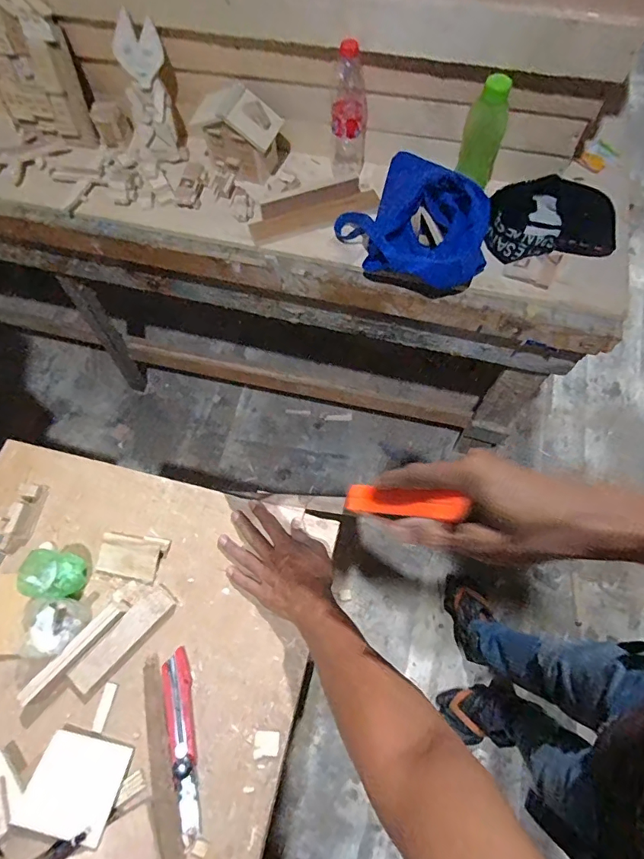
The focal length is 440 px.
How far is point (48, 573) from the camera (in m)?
0.539
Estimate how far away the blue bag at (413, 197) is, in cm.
80.0
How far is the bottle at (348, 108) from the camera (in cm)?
81.3
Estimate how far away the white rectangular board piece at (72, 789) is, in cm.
49.7
